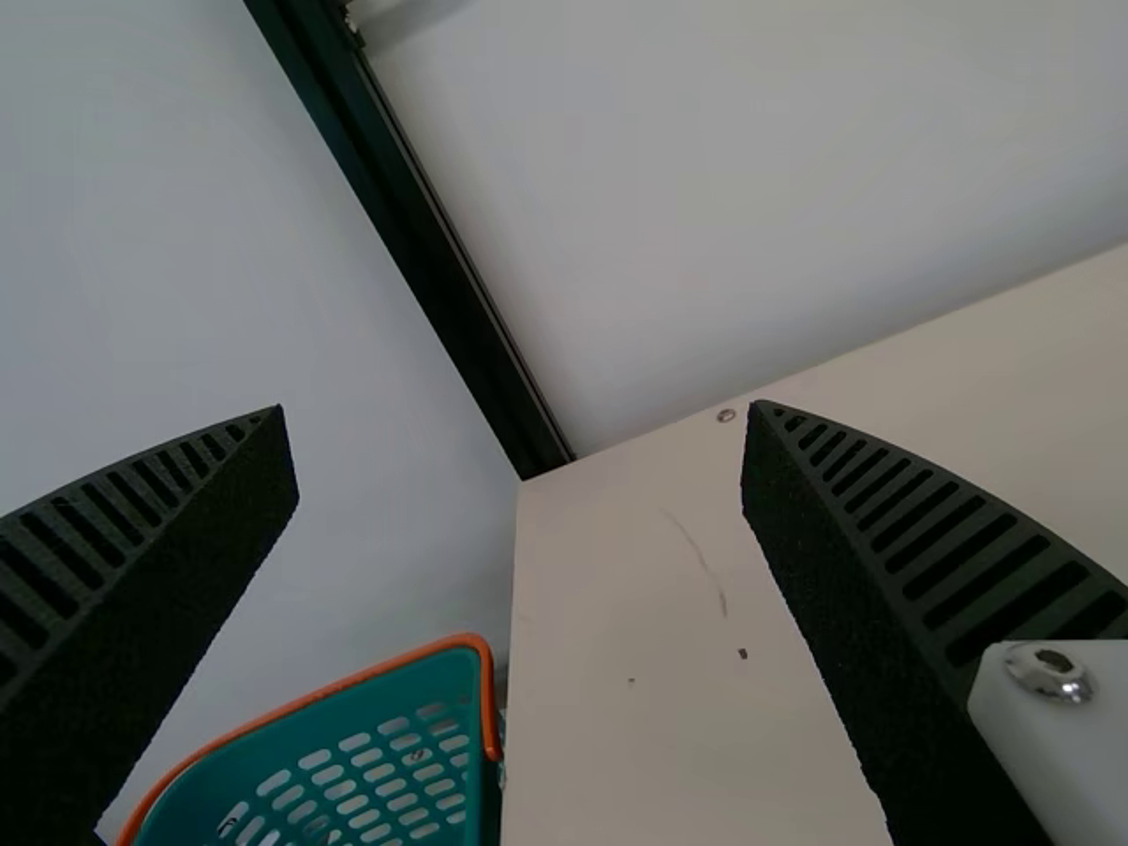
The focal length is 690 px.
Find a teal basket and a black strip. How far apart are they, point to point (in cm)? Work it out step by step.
Teal basket: at (381, 762), depth ≈ 53.8 cm
Black strip: at (314, 48), depth ≈ 41.7 cm
Offset in the image plane ≈ 49.9 cm
Depth offset = 53.8 − 41.7 = 12.1 cm
Distance = √(offset in the image plane² + depth offset²) = √(49.9² + 12.1²) = 51.3 cm
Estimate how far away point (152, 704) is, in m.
0.085
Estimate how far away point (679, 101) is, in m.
0.467
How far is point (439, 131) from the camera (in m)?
0.471
